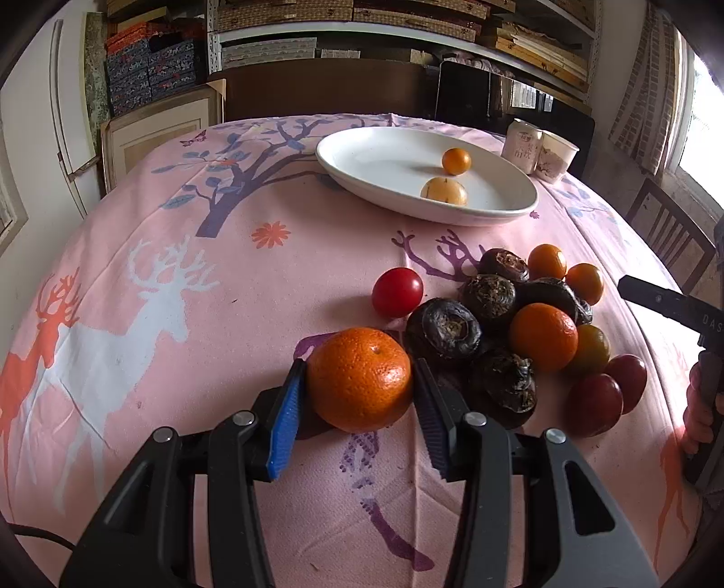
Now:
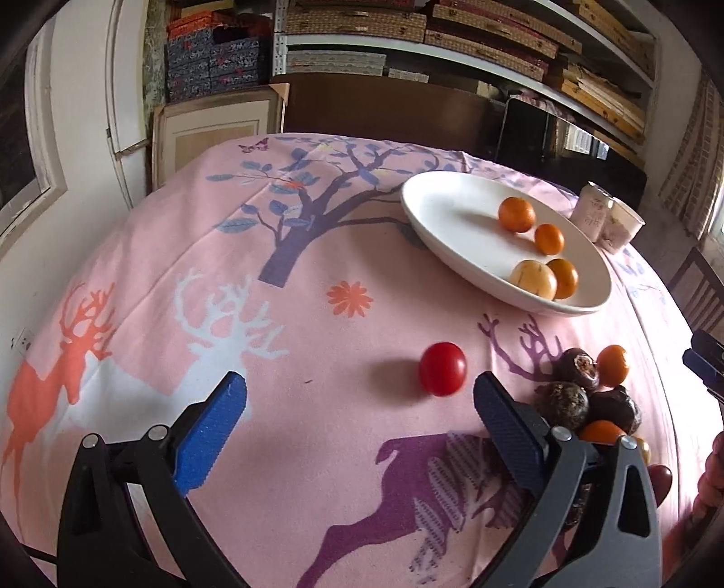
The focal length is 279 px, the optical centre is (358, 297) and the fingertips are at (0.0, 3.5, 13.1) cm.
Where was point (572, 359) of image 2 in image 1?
[493, 256]
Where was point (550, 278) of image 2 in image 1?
[459, 188]
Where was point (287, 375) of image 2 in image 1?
[217, 299]
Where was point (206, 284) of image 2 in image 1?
[153, 247]
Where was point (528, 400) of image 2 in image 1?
[448, 296]
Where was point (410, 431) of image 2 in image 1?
[326, 329]
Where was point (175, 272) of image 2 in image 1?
[128, 245]
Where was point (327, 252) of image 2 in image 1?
[253, 206]
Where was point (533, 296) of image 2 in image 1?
[442, 204]
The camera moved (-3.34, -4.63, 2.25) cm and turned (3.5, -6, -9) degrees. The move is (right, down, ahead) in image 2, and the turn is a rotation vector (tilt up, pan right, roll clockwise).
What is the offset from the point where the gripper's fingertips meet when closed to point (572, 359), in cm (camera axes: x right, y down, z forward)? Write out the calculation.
Match in image 1: (493, 256)
Lens distortion: too large to triangulate
Depth by eye ≈ 15.2 cm
Right of the camera ≈ 15.2 cm
Down from the camera ≈ 4.4 cm
From the fingertips = (right, down, depth) - fingertips = (15.2, 4.4, 15.2) - (0.0, 3.5, 13.1) = (15.2, 0.9, 2.1) cm
Between the fingers? no
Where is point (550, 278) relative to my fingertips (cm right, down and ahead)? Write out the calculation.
Match in image 1: (459, 188)
Lens distortion: too large to triangulate
Depth by eye ≈ 17.8 cm
Right of the camera ≈ 14.8 cm
Down from the camera ≈ -1.4 cm
From the fingertips = (right, down, depth) - fingertips = (14.8, -1.4, 17.8) - (0.0, 3.5, 13.1) = (14.8, -4.9, 4.7) cm
Between the fingers? no
